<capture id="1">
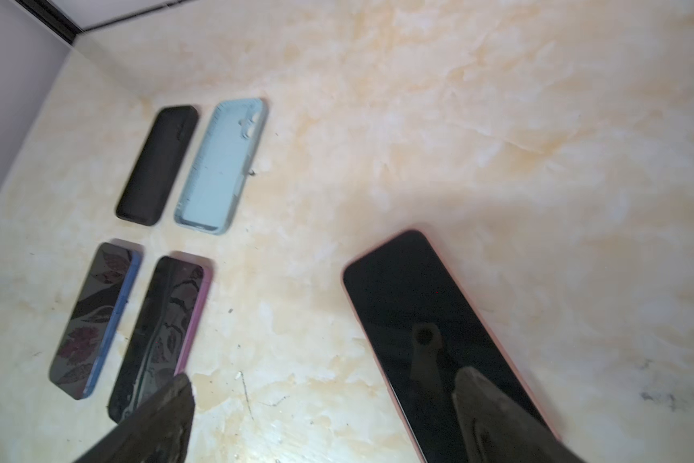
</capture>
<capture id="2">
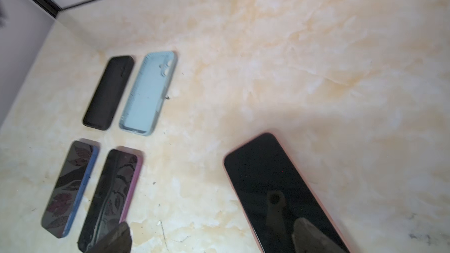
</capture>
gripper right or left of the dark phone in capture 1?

right

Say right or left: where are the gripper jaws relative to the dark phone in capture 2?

right

